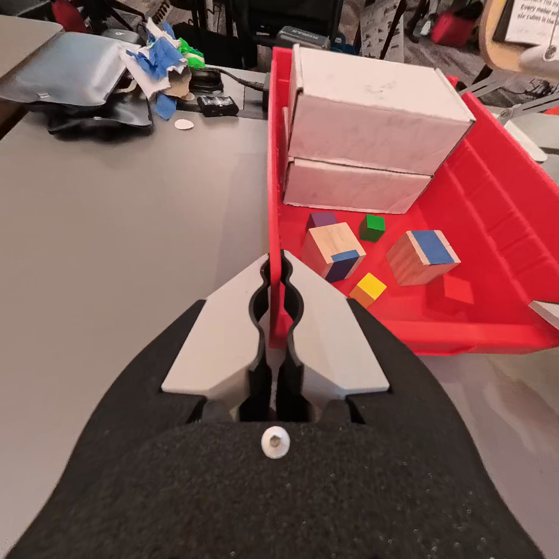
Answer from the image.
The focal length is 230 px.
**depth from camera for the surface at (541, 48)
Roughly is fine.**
11in

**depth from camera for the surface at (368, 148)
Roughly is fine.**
9in

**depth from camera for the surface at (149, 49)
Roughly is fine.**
13in

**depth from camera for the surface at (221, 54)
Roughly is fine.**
60in

